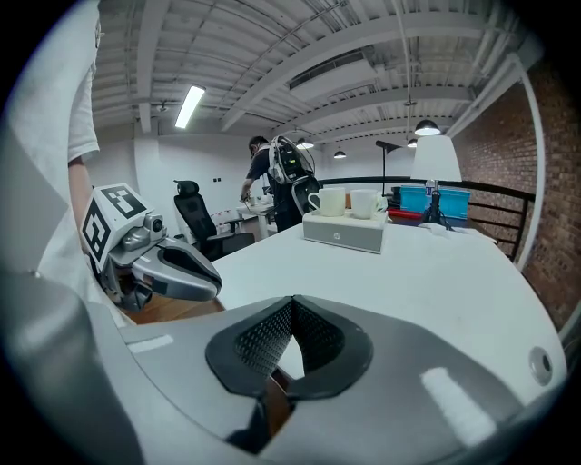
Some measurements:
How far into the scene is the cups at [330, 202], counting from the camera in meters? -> About 0.42 m.
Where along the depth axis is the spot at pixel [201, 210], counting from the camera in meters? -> About 1.29 m.
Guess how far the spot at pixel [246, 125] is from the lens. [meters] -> About 3.52 m.
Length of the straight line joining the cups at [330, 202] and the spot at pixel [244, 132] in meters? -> About 4.58 m.
